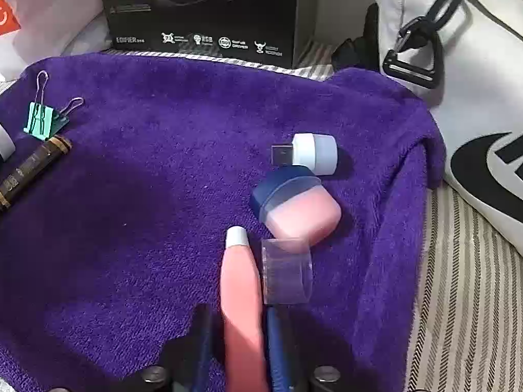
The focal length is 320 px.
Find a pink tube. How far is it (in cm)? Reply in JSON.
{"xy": [244, 321], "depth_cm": 11.5}
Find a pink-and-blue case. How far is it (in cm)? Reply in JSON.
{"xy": [301, 208], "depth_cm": 13.9}
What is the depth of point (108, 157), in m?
0.189
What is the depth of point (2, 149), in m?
0.183
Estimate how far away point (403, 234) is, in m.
0.118
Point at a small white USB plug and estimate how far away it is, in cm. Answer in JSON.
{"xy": [313, 154], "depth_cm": 15.6}
